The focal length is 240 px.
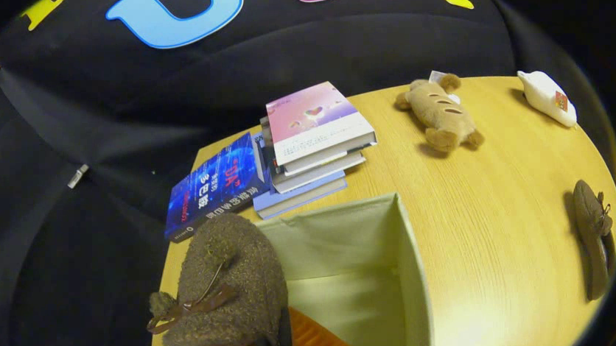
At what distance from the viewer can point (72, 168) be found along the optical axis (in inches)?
20.14

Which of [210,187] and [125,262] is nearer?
[210,187]

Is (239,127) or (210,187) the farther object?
(239,127)

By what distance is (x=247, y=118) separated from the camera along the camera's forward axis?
693 millimetres

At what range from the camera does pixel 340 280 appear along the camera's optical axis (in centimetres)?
27.9

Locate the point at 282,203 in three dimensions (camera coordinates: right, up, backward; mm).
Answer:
(-40, -55, -379)

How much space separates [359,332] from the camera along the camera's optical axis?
218mm

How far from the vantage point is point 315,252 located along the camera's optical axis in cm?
23.6

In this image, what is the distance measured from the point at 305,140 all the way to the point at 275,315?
0.30 metres

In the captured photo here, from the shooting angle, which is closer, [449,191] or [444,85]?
[449,191]

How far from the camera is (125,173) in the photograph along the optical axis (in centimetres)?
66.4

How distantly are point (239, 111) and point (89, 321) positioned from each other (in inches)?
33.68

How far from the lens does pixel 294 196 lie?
376 millimetres

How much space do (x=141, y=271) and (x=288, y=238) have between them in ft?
2.31

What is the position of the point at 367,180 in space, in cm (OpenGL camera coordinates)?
(10.1, -1.3, -40.3)

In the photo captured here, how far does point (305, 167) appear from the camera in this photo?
36.3cm

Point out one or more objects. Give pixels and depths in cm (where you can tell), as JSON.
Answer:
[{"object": "brown fuzzy shoe", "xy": [228, 286], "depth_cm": 11.0}, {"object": "open storage box", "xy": [413, 270]}, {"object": "wooden table", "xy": [497, 248]}, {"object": "white bottle", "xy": [547, 98]}, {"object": "blue book", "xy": [214, 189], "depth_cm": 42.7}, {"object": "plush toy", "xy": [439, 115], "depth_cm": 37.6}]

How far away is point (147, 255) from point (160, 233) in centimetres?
11.1
